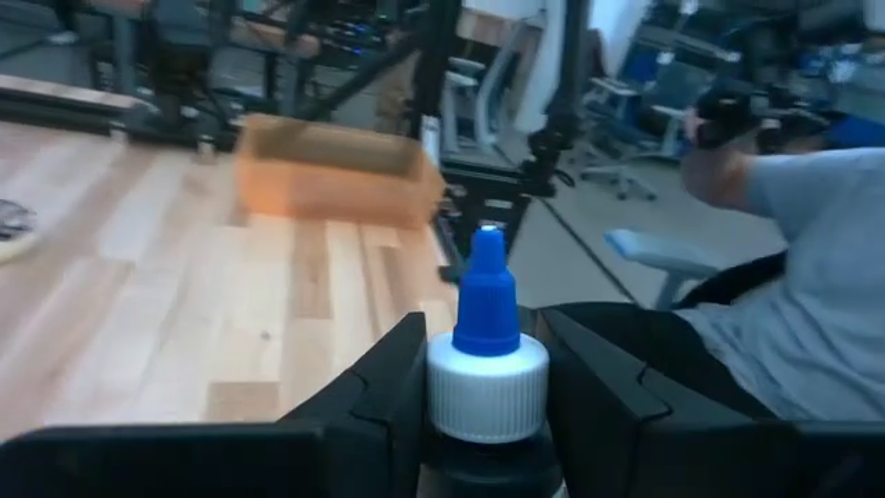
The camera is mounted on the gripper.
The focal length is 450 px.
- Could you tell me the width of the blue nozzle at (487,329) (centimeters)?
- 1.1 cm
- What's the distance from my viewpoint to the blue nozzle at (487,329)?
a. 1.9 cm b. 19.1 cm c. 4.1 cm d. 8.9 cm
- d. 8.9 cm
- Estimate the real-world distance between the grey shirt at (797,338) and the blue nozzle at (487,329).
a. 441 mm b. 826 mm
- b. 826 mm
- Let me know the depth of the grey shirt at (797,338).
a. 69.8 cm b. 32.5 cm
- a. 69.8 cm
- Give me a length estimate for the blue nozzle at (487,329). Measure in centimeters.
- 2.6 cm
